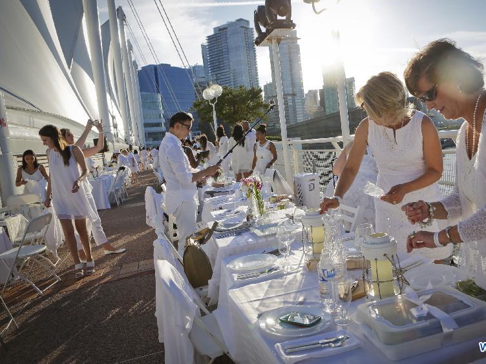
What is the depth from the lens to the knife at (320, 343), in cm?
117.5
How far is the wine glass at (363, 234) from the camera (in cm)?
180.0
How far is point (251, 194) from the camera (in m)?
3.52
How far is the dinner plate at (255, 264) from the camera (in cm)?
215.2
